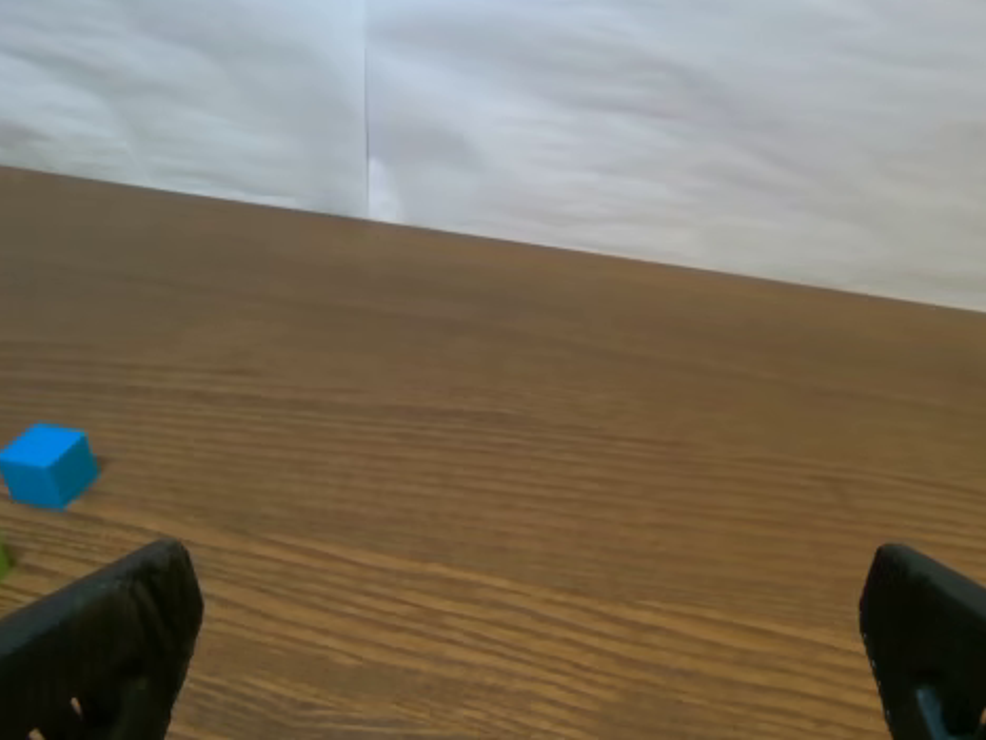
(1) tcp to the blue cube along the approach axis, how far
I need it in millimeters. Reply in plain English.
Solution: Counting only the direction the gripper points, the blue cube is ahead of the jaw tips by 175 mm.
(2) Right or left: which way to slide the gripper toward the blue cube? Reply in plain English.
Solution: The blue cube lies to the gripper's left.
